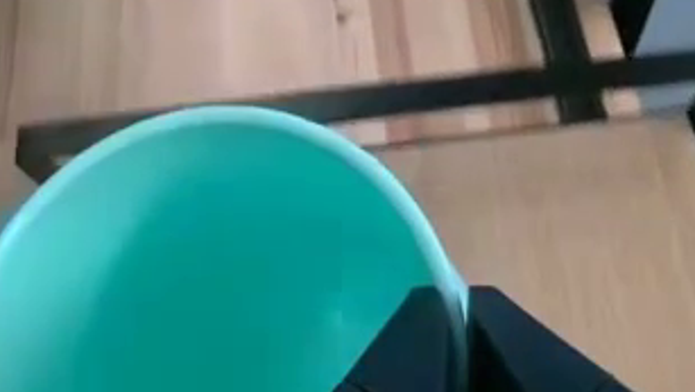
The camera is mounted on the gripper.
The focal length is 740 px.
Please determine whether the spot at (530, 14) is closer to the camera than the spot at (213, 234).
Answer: no
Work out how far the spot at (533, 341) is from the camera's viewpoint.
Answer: 3.3 in
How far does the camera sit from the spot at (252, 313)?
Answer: 5.9 in
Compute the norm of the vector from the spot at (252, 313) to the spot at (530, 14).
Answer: 13.4 in
